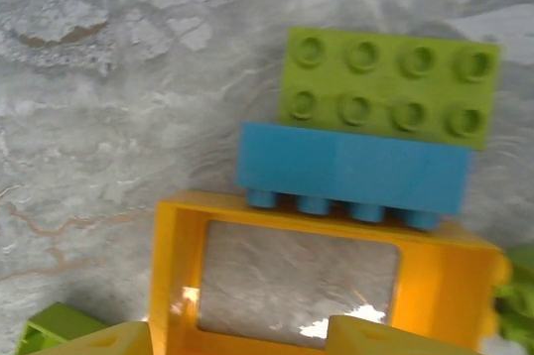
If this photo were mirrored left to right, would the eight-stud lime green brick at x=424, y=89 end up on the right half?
no
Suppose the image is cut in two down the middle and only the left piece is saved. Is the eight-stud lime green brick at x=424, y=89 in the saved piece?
no
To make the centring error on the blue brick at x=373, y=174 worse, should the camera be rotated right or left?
left
